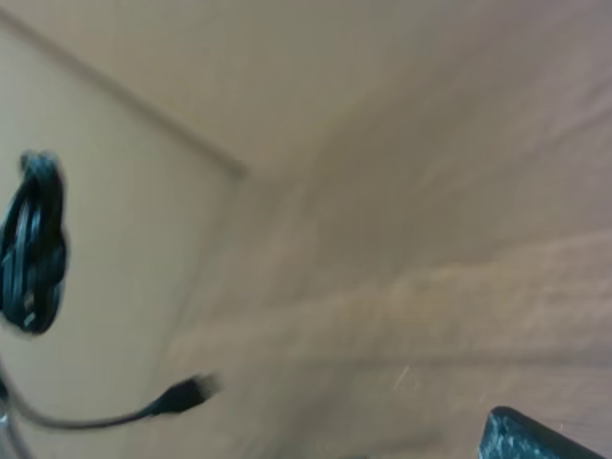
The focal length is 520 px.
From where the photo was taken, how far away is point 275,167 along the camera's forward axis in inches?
36.63

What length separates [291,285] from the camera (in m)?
0.626

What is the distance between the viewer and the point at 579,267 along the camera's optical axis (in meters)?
0.319

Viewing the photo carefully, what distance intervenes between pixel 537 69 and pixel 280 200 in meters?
0.448

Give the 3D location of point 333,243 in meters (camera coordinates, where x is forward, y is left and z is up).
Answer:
(0.592, -0.028, -0.016)

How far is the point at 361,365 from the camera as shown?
437 mm

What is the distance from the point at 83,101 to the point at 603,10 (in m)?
0.911

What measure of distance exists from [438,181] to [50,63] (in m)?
0.877

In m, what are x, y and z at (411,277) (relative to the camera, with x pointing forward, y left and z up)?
(0.444, -0.085, -0.040)

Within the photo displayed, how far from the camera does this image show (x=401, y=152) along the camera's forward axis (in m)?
0.564

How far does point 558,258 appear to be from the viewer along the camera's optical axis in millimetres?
333

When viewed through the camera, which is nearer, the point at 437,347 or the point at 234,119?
the point at 437,347

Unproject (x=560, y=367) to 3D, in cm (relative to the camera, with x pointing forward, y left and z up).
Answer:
(29.6, -13.4, -7.4)

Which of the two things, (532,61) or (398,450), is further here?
(532,61)

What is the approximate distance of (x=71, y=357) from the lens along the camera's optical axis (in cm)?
90.6

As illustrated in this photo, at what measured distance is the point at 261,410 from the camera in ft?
1.771

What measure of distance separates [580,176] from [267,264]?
17.56 inches

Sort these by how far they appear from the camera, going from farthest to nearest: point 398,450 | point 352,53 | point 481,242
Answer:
point 352,53 → point 481,242 → point 398,450

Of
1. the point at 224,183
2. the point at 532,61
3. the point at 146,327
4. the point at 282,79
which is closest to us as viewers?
the point at 532,61

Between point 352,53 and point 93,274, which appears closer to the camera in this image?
point 352,53

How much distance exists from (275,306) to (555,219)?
0.359 m

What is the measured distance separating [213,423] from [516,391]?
0.416 m

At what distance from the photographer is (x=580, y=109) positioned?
0.382 m
